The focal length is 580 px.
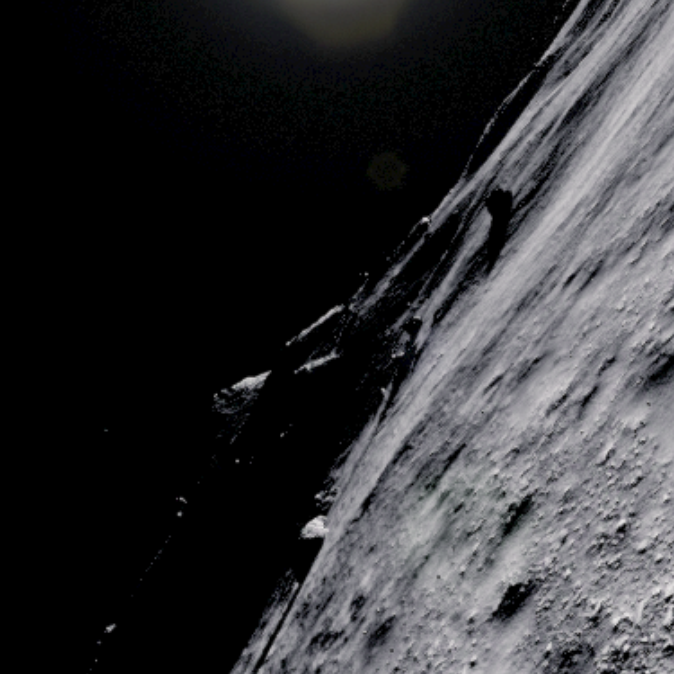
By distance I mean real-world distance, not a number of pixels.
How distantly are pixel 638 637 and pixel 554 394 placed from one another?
147 inches

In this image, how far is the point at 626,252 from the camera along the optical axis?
282 inches

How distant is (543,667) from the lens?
160 inches

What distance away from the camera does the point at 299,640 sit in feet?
48.7

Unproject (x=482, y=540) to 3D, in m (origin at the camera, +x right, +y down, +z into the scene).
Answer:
(1.62, 2.14, 6.47)

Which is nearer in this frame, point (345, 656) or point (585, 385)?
point (585, 385)

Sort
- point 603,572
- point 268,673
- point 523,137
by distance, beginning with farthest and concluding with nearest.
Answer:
point 523,137, point 268,673, point 603,572

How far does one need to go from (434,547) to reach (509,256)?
599 inches

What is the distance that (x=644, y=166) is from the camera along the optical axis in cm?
877

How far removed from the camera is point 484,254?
27297 millimetres

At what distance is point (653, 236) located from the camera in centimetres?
650

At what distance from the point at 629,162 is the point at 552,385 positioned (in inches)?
220

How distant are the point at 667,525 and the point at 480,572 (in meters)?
2.82

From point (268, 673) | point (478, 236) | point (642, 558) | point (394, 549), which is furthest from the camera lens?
point (478, 236)

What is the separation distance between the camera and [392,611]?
8.29 metres

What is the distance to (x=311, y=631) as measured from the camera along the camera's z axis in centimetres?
1377

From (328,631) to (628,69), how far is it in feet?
69.5

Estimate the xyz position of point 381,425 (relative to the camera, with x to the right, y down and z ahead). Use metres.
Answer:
(2.29, 3.88, 27.49)

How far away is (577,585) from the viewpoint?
13.7ft

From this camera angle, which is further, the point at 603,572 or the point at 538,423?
the point at 538,423

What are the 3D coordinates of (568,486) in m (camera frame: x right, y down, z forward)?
(2.08, 1.29, 5.13)

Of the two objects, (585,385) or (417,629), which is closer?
(585,385)

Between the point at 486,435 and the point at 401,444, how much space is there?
8526 millimetres
